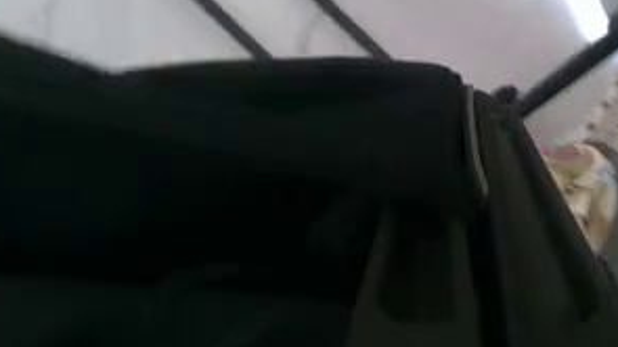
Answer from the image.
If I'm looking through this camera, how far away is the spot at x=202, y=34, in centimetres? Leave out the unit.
99.6
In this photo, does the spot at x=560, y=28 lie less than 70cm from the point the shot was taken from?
No.
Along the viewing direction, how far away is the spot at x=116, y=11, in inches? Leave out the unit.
38.3
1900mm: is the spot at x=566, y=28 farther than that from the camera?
No.
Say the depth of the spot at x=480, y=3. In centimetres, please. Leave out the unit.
114.5
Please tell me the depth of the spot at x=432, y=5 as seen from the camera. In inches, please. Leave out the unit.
44.0
